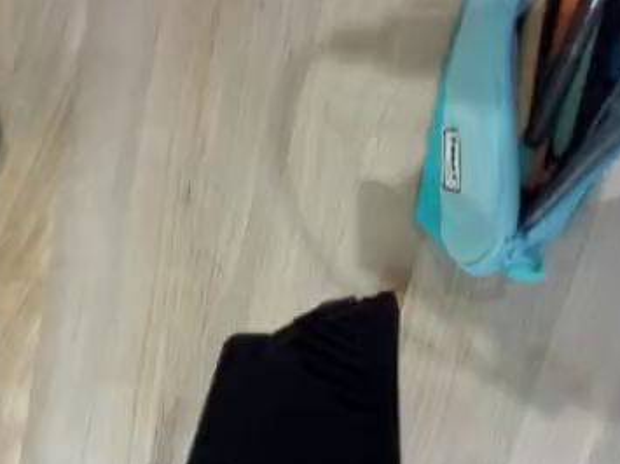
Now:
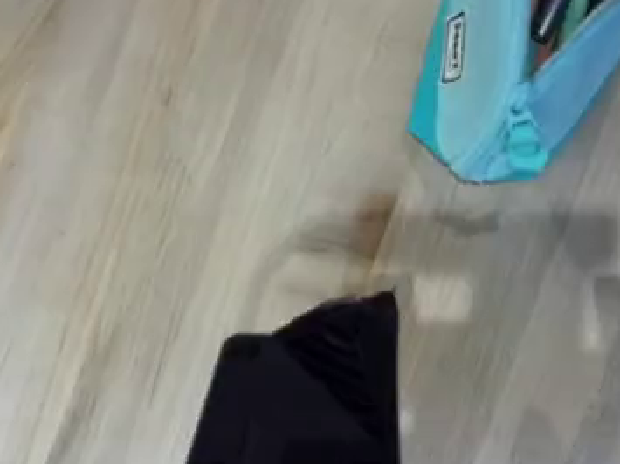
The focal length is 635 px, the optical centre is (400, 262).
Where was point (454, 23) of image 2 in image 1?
[450, 136]
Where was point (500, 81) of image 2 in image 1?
[496, 221]
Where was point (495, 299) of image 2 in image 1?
[508, 357]
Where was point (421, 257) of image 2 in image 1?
[439, 324]
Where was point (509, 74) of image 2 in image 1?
[503, 223]
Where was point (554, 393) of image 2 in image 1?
[565, 432]
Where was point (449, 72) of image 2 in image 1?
[449, 182]
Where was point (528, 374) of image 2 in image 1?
[541, 418]
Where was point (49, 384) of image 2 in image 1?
[131, 445]
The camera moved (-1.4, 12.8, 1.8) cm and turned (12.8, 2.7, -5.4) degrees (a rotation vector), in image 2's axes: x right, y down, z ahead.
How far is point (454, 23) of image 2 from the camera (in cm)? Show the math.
Match in image 1: (450, 136)
Lens distortion: small
With the camera's turn undone = (450, 136) rotated by (-12.8, -2.7, 5.4) degrees = (424, 283)
Disparity in y = 283 - 23 = 260 px
Pixels from centre = 283 - 262 = 21 px
Depth = (focal length · move down - pixels from centre · move ahead) / disparity = (635 · 12.8 - 21 · 1.8) / 260 = (8128 - 37.8) / 260 = 8090.2 / 260 = 31.1 cm
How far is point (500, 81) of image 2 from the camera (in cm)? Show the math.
Match in image 1: (496, 221)
Lens distortion: small
With the camera's turn undone = (496, 221) rotated by (-12.8, -2.7, 5.4) degrees = (463, 371)
Disparity in y = 371 - 81 = 290 px
Pixels from centre = 371 - 262 = 109 px
Depth = (focal length · move down - pixels from centre · move ahead) / disparity = (635 · 12.8 - 109 · 1.8) / 290 = (8128 - 196.2) / 290 = 7931.8 / 290 = 27.4 cm
